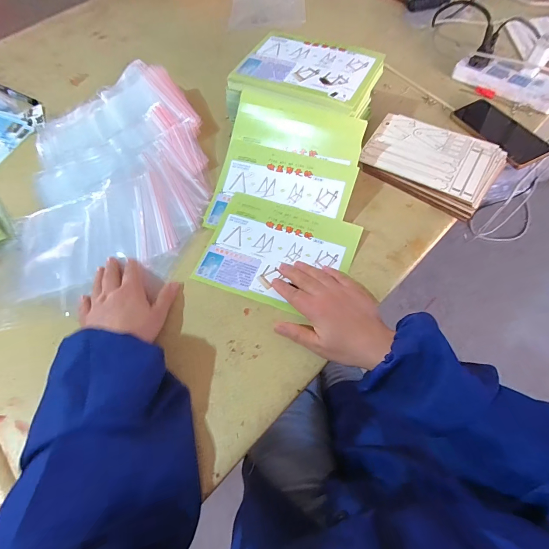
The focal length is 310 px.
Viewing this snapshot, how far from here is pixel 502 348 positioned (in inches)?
41.62

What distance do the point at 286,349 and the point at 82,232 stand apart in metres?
0.38

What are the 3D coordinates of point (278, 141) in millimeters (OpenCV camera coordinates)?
(6, -207, 484)

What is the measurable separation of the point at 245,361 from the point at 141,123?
47.4cm

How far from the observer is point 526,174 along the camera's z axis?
1.17 metres

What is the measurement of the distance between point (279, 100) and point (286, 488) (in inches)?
22.72

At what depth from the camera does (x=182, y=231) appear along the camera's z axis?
488mm

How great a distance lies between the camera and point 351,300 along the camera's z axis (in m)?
0.39

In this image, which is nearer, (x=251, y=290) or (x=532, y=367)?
(x=251, y=290)

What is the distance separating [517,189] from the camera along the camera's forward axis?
1209 mm

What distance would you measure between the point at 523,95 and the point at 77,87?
907 millimetres

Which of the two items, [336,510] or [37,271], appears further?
[37,271]

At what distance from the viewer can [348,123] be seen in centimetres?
44.4

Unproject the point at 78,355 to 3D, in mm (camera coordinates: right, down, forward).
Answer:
(-200, 82, 317)

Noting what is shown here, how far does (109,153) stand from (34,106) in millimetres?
288

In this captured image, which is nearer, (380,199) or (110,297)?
(110,297)

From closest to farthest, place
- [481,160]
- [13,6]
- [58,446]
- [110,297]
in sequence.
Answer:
[58,446]
[110,297]
[481,160]
[13,6]

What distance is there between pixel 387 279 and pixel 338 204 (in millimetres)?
131

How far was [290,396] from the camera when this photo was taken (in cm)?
37.0

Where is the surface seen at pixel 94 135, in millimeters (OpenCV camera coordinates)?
(-335, -259, 577)

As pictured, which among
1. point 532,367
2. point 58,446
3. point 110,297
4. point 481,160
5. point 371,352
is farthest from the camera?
point 532,367

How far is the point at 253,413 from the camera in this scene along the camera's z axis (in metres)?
0.36

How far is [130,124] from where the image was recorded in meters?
0.57
